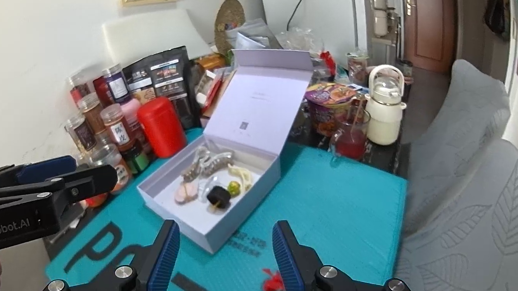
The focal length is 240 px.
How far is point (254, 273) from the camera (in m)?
0.35
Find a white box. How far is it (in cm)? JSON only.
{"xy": [251, 121], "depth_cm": 53.9}
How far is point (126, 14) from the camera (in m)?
0.64
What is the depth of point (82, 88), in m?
0.58
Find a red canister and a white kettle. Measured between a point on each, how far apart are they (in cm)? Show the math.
Red canister: at (158, 119), depth ≈ 60.1 cm
White kettle: at (387, 82), depth ≈ 44.5 cm
Difference in the image plane ≈ 55.9 cm
Depth difference = 60.1 − 44.5 = 15.6 cm
Distance = √(difference in the image plane² + depth difference²) = √(55.9² + 15.6²) = 58.0 cm
